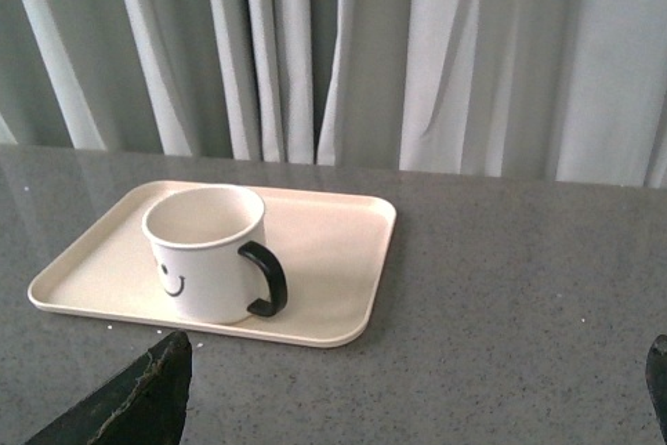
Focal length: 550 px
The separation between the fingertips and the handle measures 13.1 inches.
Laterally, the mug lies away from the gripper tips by 5.0 inches to the left.
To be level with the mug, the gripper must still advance 10.5 inches.
